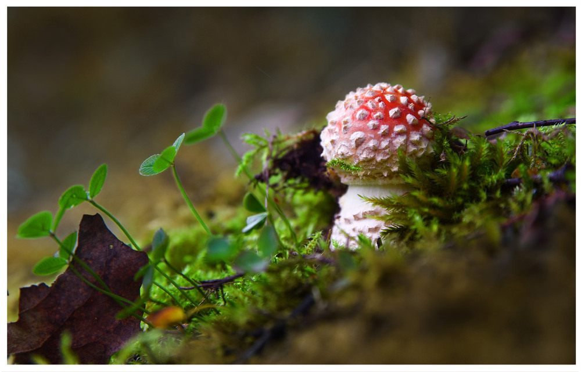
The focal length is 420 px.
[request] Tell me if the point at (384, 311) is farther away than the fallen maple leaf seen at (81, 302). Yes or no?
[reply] No
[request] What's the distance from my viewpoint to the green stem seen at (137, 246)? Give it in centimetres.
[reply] The distance between the lens and the green stem seen at (137, 246) is 12.7 cm.
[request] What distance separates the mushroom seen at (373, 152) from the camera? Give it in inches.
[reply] The z-distance from the camera to the mushroom seen at (373, 152) is 5.7 in.
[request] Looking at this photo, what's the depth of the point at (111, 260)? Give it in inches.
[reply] From where the picture was taken, the point at (111, 260) is about 5.1 in away.
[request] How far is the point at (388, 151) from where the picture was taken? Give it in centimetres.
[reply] Seen from the camera, the point at (388, 151) lies at a depth of 14.4 cm.
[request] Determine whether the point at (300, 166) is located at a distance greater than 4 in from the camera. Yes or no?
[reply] Yes
